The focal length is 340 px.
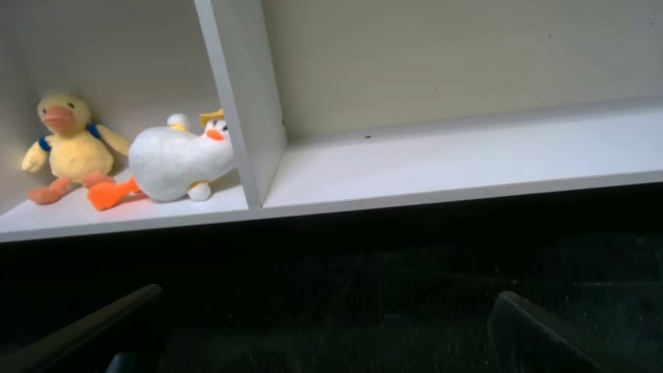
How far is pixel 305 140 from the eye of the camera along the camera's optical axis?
479 millimetres

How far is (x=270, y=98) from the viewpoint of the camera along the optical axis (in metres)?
0.404

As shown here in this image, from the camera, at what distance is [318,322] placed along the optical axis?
31.1cm

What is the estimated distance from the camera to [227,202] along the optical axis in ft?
1.085

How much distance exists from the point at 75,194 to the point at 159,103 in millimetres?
148

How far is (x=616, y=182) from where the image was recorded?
0.318m

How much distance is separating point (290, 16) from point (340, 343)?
372mm

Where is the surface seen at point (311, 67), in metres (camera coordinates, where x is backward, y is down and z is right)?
(-0.445, -0.160, -0.024)

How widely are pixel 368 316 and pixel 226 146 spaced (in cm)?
20.8

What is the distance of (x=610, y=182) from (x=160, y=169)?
429 mm

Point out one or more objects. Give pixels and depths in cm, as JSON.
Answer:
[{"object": "divider", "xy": [243, 98], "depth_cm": 30.9}]

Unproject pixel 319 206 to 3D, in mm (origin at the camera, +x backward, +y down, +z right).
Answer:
(-322, 16, -10)

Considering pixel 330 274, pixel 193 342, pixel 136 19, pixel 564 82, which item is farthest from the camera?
pixel 564 82

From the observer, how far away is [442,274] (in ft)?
1.132

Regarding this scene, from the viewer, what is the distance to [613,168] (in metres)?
0.324

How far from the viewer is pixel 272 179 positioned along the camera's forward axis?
0.369 meters

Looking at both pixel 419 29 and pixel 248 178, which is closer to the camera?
pixel 248 178

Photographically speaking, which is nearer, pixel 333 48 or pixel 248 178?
pixel 248 178
